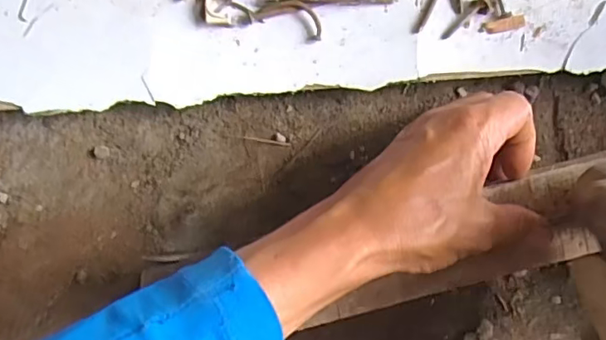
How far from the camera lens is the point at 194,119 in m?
0.35

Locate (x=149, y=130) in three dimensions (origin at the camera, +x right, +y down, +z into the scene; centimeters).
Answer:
(-9.8, -2.5, 35.2)

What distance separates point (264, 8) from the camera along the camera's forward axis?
33.5 centimetres

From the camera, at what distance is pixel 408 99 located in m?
0.36

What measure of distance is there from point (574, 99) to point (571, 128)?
0.02m

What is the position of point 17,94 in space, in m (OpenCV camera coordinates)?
(-0.169, -0.045, 0.330)

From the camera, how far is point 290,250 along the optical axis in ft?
0.83

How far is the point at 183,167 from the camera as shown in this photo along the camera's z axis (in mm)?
351

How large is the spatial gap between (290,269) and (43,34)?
0.21 meters

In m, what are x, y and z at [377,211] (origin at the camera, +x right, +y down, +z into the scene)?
(0.035, 0.020, 0.262)

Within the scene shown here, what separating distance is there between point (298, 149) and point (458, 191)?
0.12 meters

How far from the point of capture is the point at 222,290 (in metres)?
0.23

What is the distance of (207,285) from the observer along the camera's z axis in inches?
9.22

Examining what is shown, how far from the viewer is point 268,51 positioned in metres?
0.34

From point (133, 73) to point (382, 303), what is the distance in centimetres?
20.2

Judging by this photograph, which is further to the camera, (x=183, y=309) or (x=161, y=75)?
(x=161, y=75)

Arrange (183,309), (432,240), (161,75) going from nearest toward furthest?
(183,309), (432,240), (161,75)

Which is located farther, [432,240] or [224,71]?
[224,71]

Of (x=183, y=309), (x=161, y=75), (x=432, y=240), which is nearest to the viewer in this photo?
(x=183, y=309)

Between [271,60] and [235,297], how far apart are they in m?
0.16

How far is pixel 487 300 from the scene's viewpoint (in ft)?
1.20

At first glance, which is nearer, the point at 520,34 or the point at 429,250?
the point at 429,250

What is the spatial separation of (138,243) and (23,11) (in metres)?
0.15
